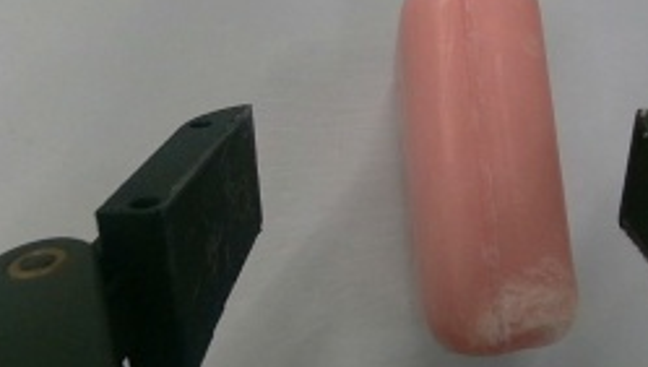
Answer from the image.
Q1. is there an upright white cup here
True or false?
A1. False

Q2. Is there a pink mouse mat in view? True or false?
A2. False

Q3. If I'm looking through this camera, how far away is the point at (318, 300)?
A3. ~6.2 in

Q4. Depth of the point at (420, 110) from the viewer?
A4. ~4.5 in

